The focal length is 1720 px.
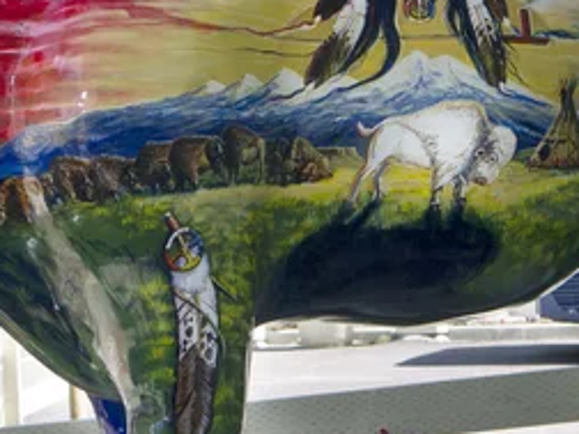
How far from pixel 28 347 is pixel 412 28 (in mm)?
895

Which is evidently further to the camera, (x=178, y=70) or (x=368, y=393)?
(x=368, y=393)

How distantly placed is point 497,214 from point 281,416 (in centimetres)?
182

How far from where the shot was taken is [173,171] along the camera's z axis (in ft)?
8.98

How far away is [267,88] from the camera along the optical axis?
2781mm

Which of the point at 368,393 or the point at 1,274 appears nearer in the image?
the point at 1,274

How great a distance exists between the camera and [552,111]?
301cm

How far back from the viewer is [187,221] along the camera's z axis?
9.01ft

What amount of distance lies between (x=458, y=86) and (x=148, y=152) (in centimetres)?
56

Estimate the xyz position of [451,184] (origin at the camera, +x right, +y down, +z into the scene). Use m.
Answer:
(0.27, -0.05, 2.93)

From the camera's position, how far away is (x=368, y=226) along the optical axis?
2881 mm

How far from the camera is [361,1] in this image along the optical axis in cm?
284

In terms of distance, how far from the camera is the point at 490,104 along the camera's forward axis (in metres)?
2.94

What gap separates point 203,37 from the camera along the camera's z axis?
2.74 m

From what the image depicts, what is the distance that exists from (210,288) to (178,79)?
0.34m

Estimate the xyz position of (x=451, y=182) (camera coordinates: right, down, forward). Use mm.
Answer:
(274, -59, 2928)

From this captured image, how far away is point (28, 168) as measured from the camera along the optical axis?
108 inches

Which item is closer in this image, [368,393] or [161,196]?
[161,196]

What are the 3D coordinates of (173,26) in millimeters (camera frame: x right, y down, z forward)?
(-185, -304, 2726)

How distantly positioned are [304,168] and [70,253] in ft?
1.34

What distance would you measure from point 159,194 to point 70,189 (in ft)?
0.47
